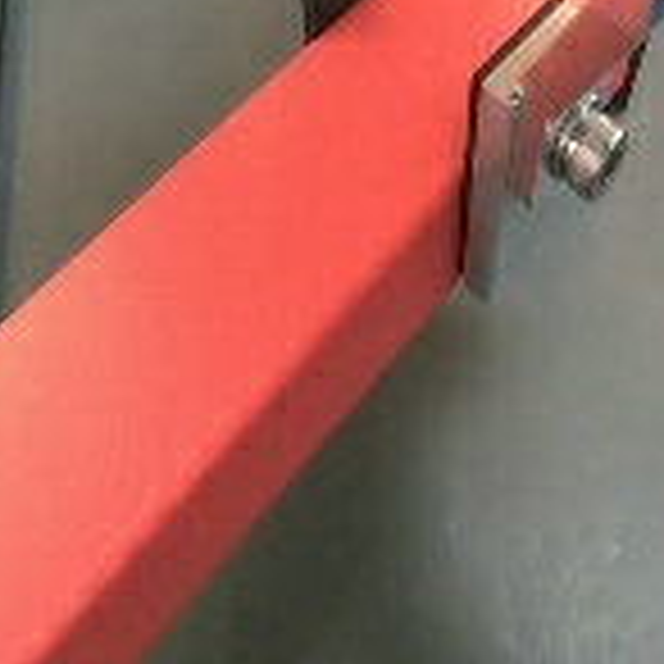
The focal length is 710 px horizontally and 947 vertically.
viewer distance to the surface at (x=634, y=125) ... 25 cm
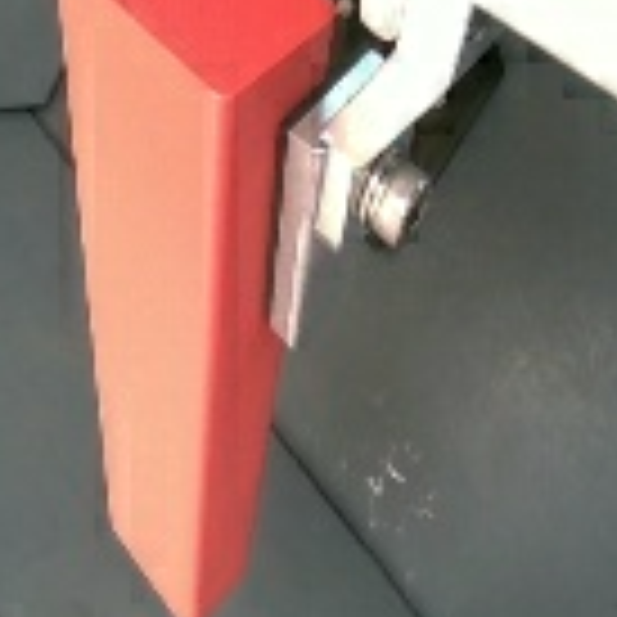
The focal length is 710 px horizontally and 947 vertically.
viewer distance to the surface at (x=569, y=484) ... 44 cm
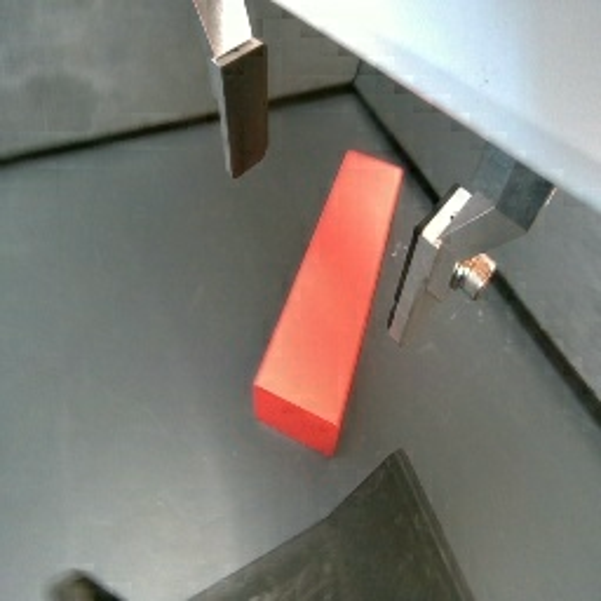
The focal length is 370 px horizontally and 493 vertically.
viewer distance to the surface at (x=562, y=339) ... 20 cm
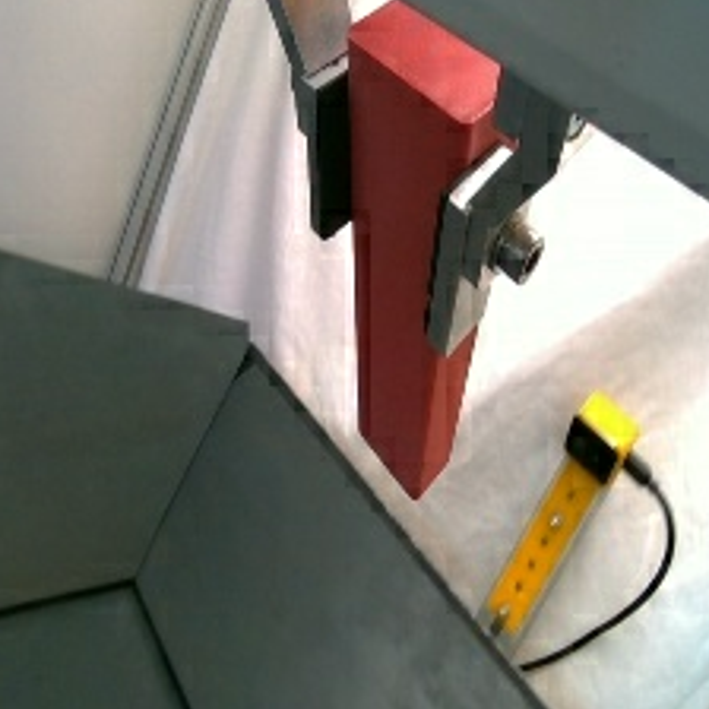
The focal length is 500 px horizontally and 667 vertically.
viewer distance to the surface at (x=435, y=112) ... 11 cm
